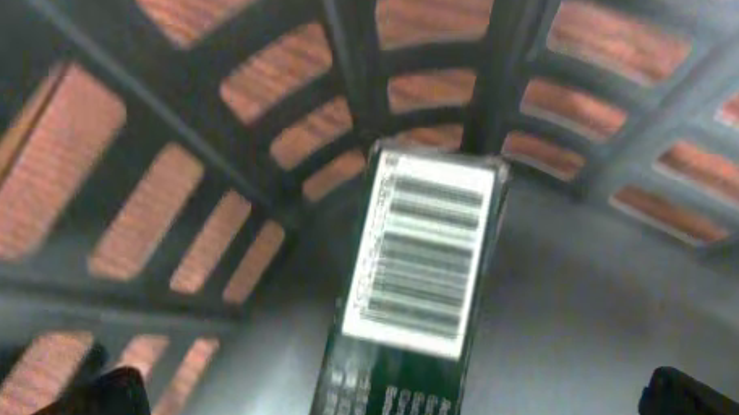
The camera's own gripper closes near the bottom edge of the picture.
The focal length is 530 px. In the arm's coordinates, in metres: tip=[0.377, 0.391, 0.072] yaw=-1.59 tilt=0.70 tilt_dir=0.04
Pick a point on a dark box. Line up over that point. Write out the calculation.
Dark box: at (410, 310)
Spot straight below the gripper: (384, 398)
Gap right in the picture ≈ 0.006 m
Gap up in the picture ≈ 0.014 m
Picture right, in the arm's axes = (cos(yaw), sin(yaw)) = (cos(-1.59), sin(-1.59)) = (-0.019, -1.000)
Picture up, in the arm's axes = (-sin(yaw), cos(yaw)) = (1.000, -0.019)
Move = gap right × picture right + gap up × picture up = 0.006 × (-0.019, -1.000) + 0.014 × (1.000, -0.019) = (0.014, -0.006) m
Target = tip + move = (0.377, 0.391) + (0.014, -0.006) = (0.391, 0.385) m
Length of the move = √(0.014² + (-0.006)²) = 0.015 m
Already lined up (within 0.02 m)? 0.015 < 0.02, so yes
